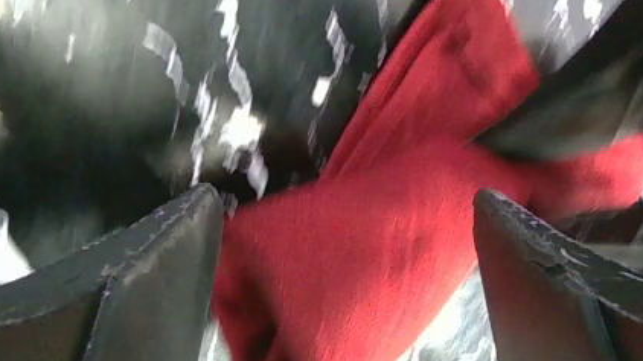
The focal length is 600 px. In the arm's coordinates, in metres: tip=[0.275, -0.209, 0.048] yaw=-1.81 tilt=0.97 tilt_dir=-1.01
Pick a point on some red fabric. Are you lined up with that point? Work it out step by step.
Red fabric: at (342, 265)
Where the gripper would land if lowered vertically: (258, 168)
Error right in the image ≈ -0.002 m
Error up in the image ≈ -0.016 m
Image right, in the arm's axes = (cos(yaw), sin(yaw)) = (cos(-1.81), sin(-1.81)) = (-0.237, -0.972)
Image up, in the arm's axes = (-sin(yaw), cos(yaw)) = (0.972, -0.237)
Move = error right × image right + error up × image up = -0.002 × (-0.237, -0.972) + (-0.016) × (0.972, -0.237) = (-0.015, 0.006) m
New position = tip + move = (0.275, -0.209) + (-0.015, 0.006) = (0.260, -0.203) m
Length of the move = √((-0.015)² + 0.006²) = 0.016 m
Lined up (within 0.02 m)? 0.016 < 0.02, so yes
